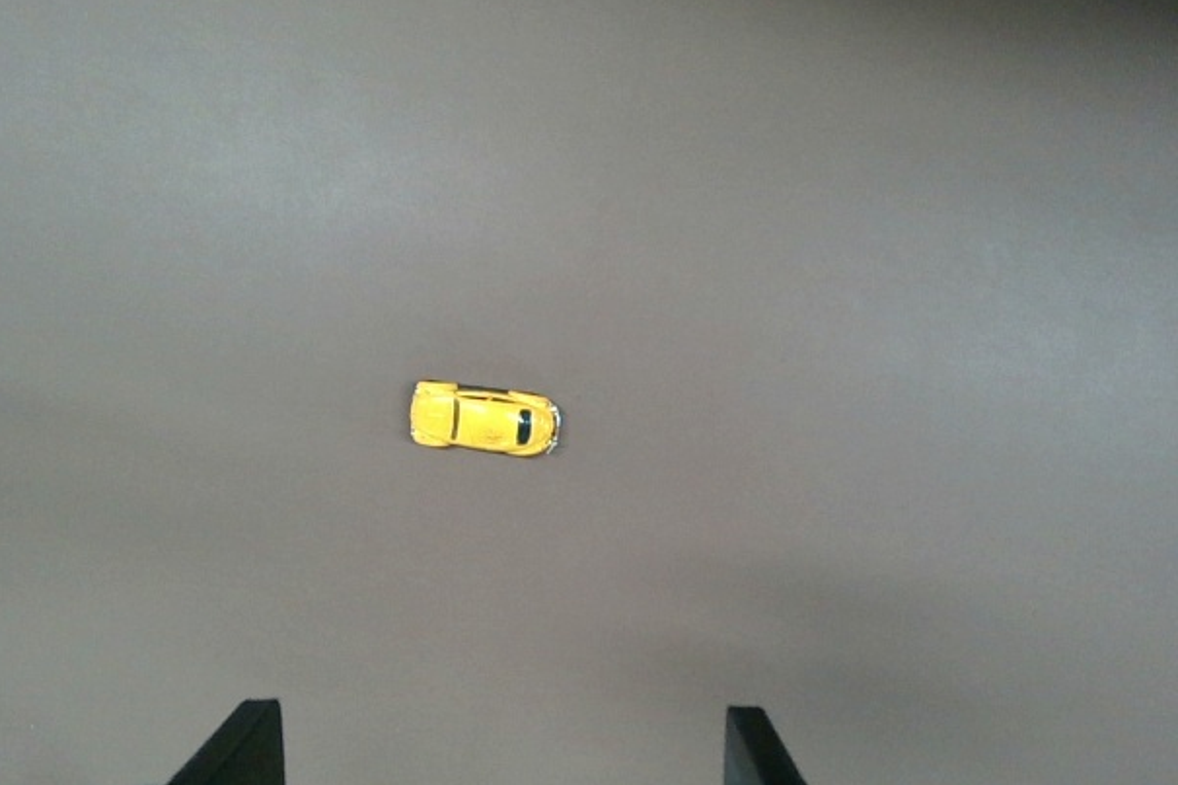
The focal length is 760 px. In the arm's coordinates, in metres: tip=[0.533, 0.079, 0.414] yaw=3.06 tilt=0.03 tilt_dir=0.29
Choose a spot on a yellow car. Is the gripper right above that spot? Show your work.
Yellow car: at (513, 423)
Spot straight below the gripper: (554, 456)
Gap right in the image ≈ -0.028 m
Gap up in the image ≈ 0.029 m
Image right, in the arm's axes = (cos(yaw), sin(yaw)) = (cos(3.06), sin(3.06)) = (-0.997, 0.082)
Image up, in the arm's axes = (-sin(yaw), cos(yaw)) = (-0.082, -0.997)
Move = gap right × image right + gap up × image up = -0.028 × (-0.997, 0.082) + 0.029 × (-0.082, -0.997) = (0.026, -0.031) m
Goal = tip + move = (0.533, 0.079) + (0.026, -0.031) = (0.559, 0.048) m
Distance to move = √(0.026² + (-0.031)²) = 0.040 m
Lined up (within 0.02 m)? 0.040 ≥ 0.02, so no
